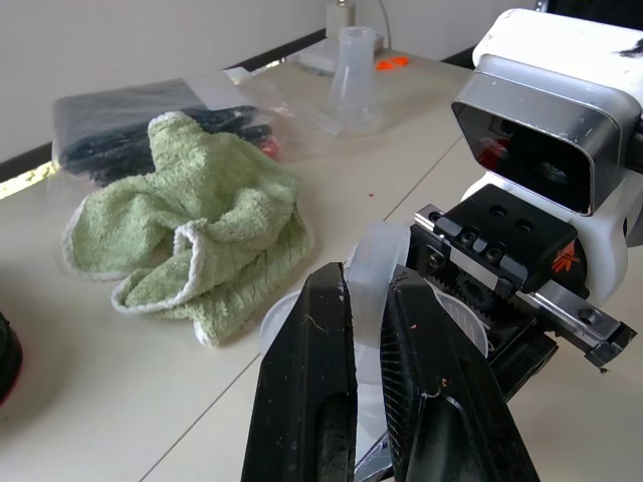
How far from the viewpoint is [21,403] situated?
29.7cm

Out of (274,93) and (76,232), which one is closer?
(76,232)

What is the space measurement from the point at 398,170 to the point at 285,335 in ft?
1.532

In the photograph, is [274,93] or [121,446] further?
[274,93]

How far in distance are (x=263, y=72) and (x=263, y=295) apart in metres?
0.509

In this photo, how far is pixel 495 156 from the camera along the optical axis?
12.3 centimetres

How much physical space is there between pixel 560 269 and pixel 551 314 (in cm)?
1.6

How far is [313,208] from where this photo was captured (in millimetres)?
454

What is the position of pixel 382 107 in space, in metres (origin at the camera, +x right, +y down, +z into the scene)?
(0.099, -0.216, 0.635)

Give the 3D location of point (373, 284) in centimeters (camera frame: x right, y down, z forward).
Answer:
(1.3, 1.1, 10.0)

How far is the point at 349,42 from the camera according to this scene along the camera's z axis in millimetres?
513

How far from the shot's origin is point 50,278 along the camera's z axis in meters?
0.380

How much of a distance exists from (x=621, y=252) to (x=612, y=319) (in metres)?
0.032

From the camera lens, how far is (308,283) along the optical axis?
8.2cm

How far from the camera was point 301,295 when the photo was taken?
8.0 centimetres

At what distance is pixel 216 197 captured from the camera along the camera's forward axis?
1.338ft

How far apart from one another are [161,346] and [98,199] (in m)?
0.171

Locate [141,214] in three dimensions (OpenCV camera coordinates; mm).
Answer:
(-171, -27, 378)

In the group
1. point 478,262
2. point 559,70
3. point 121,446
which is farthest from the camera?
point 121,446

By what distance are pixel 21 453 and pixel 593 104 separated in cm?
37.1

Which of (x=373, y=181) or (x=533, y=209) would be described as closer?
(x=533, y=209)

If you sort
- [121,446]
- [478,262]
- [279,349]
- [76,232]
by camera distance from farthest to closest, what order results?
[76,232]
[121,446]
[478,262]
[279,349]

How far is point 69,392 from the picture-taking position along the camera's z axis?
30.3cm
